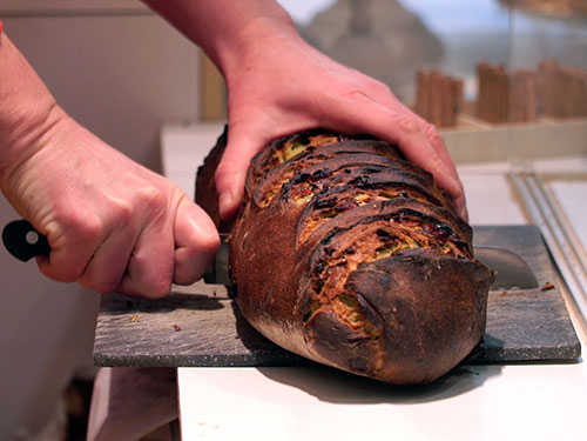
### Give me the range from the camera to the bread knife located at x=484, y=254. No need to be exact.
96 cm.

### I want to know how far the weathered wood board located at x=238, y=342 is from the camera. No need to be exact.
87 cm.

### So how far is the weathered wood board located at x=238, y=342 from the bread knife located at x=484, y=254? No need to be exact.
19 cm.

